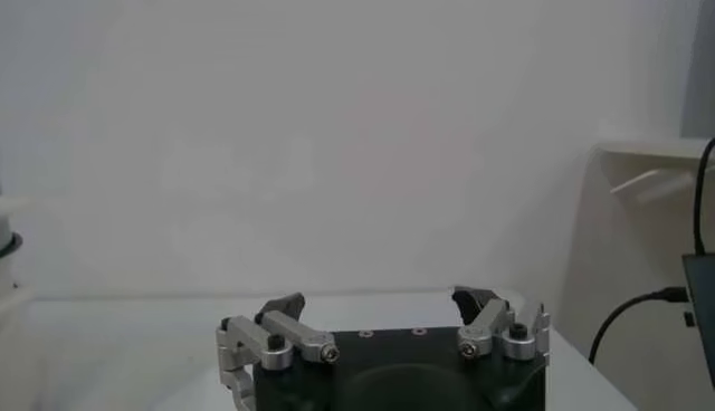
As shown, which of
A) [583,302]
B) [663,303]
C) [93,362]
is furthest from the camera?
[583,302]

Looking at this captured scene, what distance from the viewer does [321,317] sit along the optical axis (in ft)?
1.579

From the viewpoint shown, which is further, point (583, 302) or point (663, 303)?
point (583, 302)

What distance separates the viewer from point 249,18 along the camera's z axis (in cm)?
47.2

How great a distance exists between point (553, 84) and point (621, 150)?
0.120 meters

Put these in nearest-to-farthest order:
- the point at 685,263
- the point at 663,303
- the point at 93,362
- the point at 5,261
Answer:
the point at 5,261, the point at 685,263, the point at 93,362, the point at 663,303

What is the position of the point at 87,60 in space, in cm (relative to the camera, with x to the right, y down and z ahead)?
(-36.2, -20.1, 48.3)

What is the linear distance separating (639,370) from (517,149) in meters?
0.369

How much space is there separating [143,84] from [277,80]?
181mm

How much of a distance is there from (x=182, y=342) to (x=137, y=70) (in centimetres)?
35.7

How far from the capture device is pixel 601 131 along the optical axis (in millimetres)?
497

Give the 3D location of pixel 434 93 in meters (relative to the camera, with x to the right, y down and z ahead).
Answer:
(0.098, -0.159, 0.490)

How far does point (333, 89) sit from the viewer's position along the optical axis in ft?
1.609

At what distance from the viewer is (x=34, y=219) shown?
1.725 feet

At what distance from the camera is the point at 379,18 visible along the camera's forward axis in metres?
0.469

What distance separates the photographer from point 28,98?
492 mm

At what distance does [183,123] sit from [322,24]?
229 millimetres

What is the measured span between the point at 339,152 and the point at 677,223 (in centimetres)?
43.2

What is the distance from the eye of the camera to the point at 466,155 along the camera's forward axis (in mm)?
508

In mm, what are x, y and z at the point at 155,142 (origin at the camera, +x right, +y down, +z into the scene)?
(-284, -97, 506)

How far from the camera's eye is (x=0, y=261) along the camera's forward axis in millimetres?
260

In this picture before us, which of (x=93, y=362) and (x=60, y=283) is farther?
(x=60, y=283)
